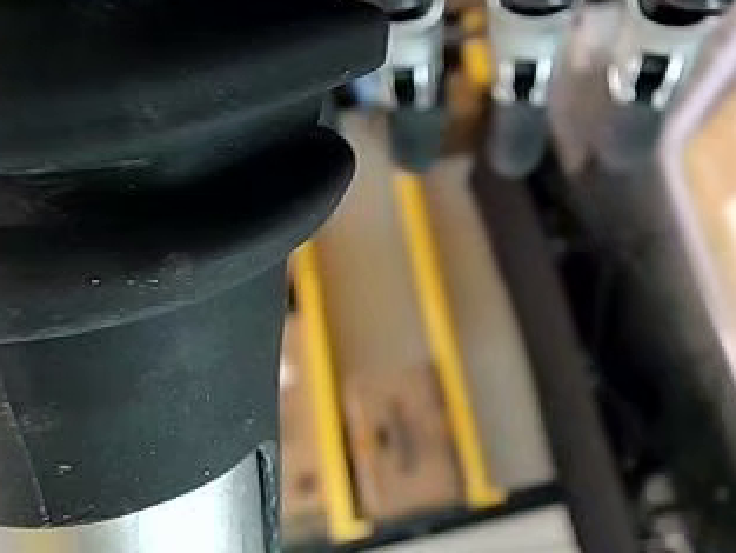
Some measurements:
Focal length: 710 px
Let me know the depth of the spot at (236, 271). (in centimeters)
About 6.8 centimeters
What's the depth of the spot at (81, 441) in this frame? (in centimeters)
About 7.6 centimeters
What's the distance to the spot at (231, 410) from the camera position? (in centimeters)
About 8.2 centimeters
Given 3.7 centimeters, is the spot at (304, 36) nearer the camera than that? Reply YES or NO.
NO
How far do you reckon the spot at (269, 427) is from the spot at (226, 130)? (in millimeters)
About 39 millimeters
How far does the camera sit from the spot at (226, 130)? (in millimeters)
About 66 millimeters
